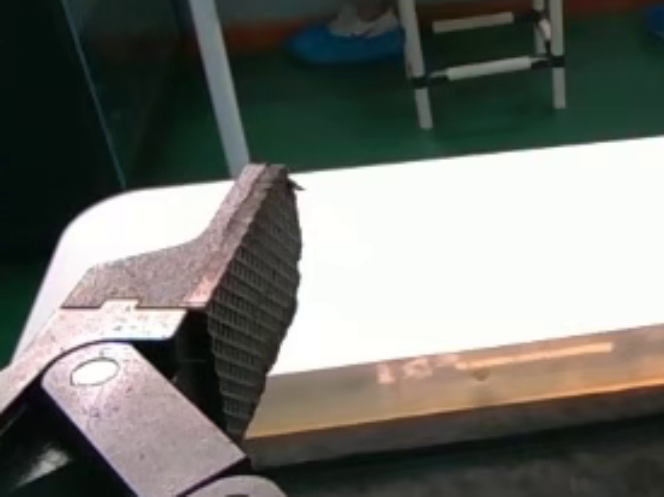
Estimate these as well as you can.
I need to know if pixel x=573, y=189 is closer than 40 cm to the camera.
No.
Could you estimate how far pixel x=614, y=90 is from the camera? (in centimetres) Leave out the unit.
238.0
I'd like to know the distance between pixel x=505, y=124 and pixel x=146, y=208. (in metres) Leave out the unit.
1.617
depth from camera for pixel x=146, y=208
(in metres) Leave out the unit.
0.826
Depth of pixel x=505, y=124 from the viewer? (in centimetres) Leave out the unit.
233.7
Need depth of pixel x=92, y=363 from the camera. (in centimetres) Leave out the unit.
11.2
